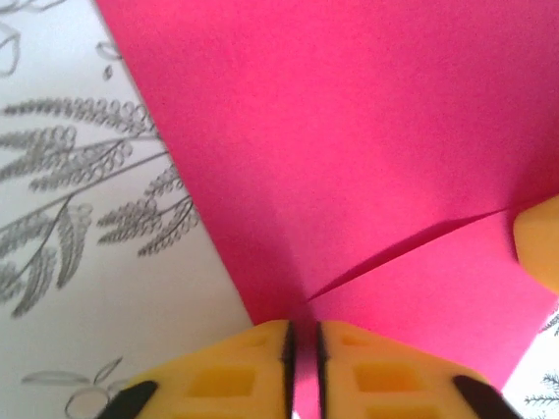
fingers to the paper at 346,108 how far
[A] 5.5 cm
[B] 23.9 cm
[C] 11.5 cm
[A] 5.5 cm
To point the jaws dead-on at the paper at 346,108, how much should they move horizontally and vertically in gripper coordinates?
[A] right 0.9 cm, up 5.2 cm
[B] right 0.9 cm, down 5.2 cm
[A] right 0.9 cm, up 5.2 cm
